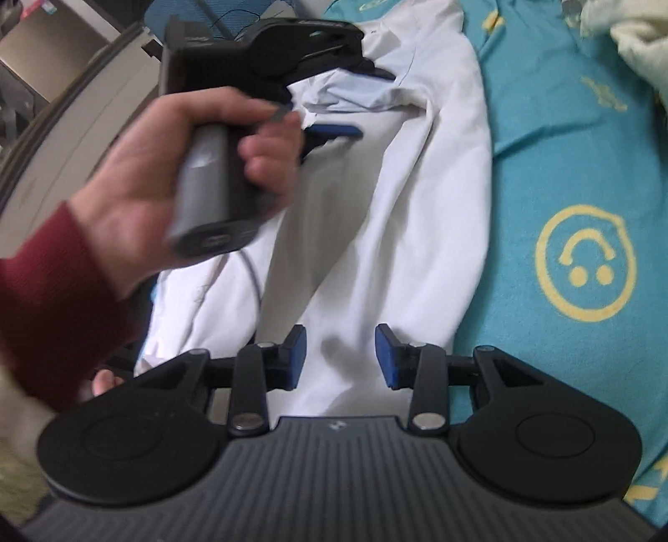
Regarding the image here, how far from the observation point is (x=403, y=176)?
210mm

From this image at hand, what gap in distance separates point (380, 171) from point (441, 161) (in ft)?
0.163

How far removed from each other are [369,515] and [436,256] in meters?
0.160

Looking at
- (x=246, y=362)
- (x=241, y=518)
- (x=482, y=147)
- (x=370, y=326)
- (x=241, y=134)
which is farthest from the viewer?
(x=482, y=147)

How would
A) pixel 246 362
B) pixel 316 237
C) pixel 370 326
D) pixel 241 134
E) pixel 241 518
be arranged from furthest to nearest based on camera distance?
pixel 316 237
pixel 370 326
pixel 241 134
pixel 246 362
pixel 241 518

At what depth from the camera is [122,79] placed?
0.559 m

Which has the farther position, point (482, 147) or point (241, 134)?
point (482, 147)

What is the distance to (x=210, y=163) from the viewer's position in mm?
132

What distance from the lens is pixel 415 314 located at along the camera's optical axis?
0.168m

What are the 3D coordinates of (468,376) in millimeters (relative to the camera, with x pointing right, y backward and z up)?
(39, -85, -36)

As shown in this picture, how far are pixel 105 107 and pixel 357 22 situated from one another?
2.074 feet

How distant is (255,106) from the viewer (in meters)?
0.148

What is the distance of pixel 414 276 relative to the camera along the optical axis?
0.179 metres

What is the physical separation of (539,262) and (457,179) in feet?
0.257

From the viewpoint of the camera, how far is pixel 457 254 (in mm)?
175

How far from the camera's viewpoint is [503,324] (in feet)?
0.514

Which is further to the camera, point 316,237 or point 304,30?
point 316,237

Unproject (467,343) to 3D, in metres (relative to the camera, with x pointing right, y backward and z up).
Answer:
(0.073, -0.164, -0.048)

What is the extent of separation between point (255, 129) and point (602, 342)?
0.739 ft

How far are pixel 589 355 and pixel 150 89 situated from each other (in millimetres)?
984

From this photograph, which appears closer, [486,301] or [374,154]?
[486,301]

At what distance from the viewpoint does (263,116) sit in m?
0.153

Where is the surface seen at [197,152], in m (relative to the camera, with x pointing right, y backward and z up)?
(-0.071, -0.136, 0.053)
